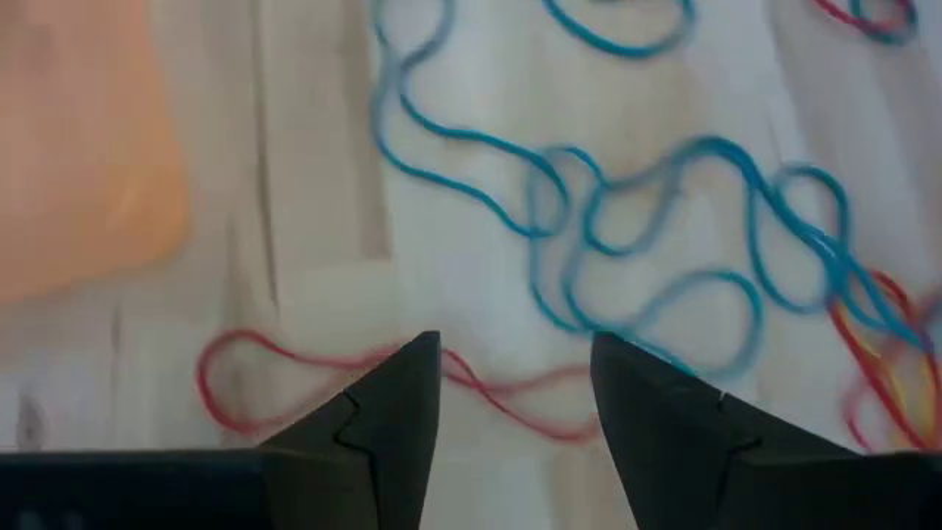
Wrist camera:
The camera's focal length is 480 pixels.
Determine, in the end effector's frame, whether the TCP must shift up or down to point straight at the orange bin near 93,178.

Up.

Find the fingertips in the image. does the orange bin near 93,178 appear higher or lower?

Higher.

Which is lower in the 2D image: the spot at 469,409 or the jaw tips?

The spot at 469,409.

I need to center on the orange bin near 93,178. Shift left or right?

Left.

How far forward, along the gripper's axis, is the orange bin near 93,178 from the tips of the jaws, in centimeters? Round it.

8 cm.

